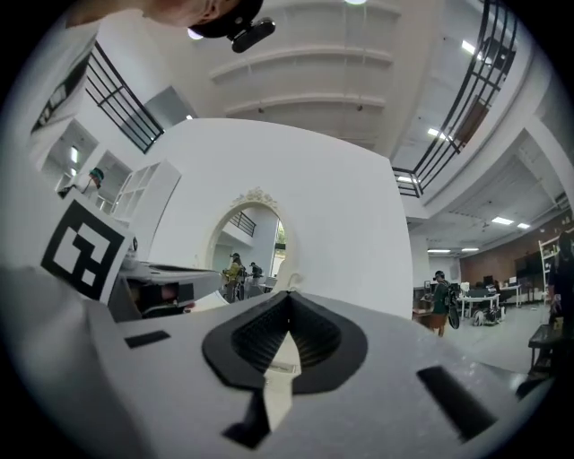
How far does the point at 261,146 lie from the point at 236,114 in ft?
14.816

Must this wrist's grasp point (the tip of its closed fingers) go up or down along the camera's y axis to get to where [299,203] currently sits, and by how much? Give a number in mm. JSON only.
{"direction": "up", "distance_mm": 179}

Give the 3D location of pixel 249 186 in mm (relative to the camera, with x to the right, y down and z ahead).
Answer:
(-259, -267, 859)

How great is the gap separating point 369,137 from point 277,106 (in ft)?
10.712

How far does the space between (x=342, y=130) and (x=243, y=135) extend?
165.98 inches

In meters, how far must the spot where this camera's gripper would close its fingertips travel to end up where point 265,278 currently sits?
0.582

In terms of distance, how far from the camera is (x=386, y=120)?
112.93 inches

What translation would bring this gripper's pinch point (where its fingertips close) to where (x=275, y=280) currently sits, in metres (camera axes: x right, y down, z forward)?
(-0.053, 0.200, 0.497)

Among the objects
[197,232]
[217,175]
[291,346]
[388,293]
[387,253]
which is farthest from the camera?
[217,175]

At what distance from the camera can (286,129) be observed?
1.078m

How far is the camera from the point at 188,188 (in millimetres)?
1010

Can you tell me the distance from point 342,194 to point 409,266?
1.813 feet

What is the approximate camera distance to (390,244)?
2.019ft

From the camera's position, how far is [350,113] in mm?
3228

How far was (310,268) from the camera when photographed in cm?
62.5

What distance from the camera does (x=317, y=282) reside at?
23.60 inches

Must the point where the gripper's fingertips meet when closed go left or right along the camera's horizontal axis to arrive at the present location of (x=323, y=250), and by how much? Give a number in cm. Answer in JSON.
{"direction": "right", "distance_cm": 17.7}

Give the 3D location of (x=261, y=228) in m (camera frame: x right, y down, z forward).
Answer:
(-0.154, 0.012, 0.753)

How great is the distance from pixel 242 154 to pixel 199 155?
0.609 metres

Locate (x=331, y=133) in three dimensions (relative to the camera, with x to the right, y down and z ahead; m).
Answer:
(1.472, -3.217, 4.016)

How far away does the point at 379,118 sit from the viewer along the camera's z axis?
3047 millimetres

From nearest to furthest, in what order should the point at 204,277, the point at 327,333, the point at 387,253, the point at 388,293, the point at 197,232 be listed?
the point at 327,333 < the point at 204,277 < the point at 388,293 < the point at 387,253 < the point at 197,232

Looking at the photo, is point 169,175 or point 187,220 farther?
point 169,175

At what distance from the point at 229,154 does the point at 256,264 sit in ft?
3.212

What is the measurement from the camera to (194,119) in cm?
183.4

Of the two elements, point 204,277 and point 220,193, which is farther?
point 220,193
